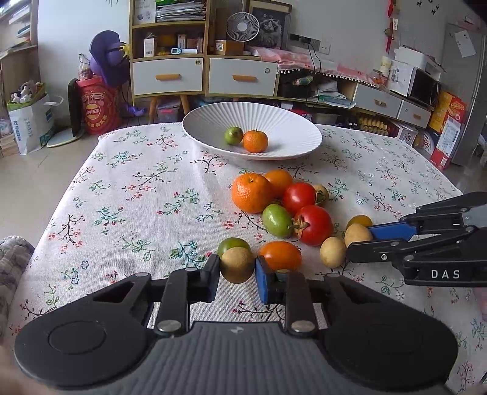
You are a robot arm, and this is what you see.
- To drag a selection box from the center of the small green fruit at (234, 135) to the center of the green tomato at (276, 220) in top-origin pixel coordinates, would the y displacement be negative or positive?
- positive
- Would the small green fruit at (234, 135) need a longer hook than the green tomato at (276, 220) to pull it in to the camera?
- yes
